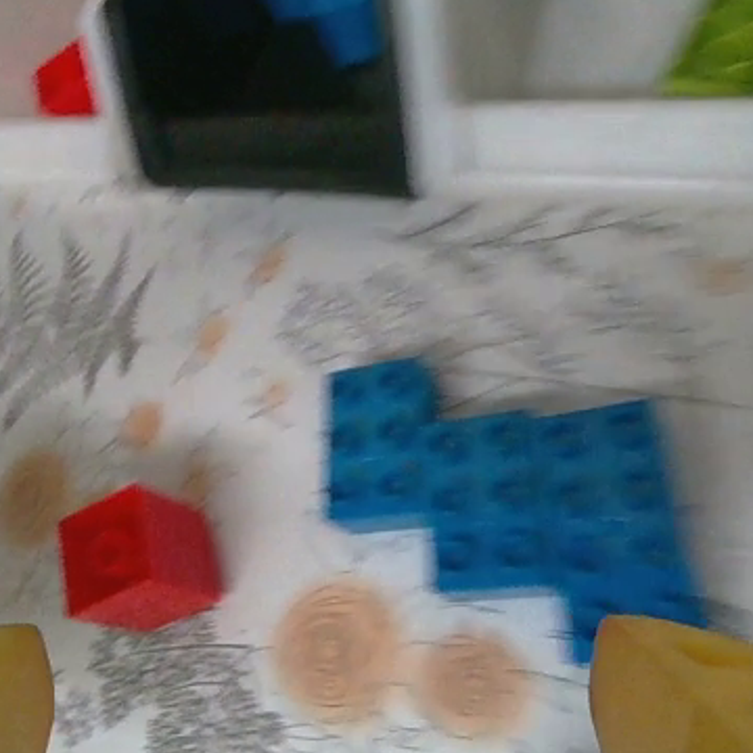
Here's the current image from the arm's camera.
To make the blue lego seen at (x=344, y=11) bump the red lego seen at (x=141, y=551) by a sideways shove, should the shove go leftward or rightward, as the camera sees it?
leftward
If the image centre were the origin and the x-axis pointed left, would the red lego seen at (x=141, y=551)'s x value be negative or positive?
positive
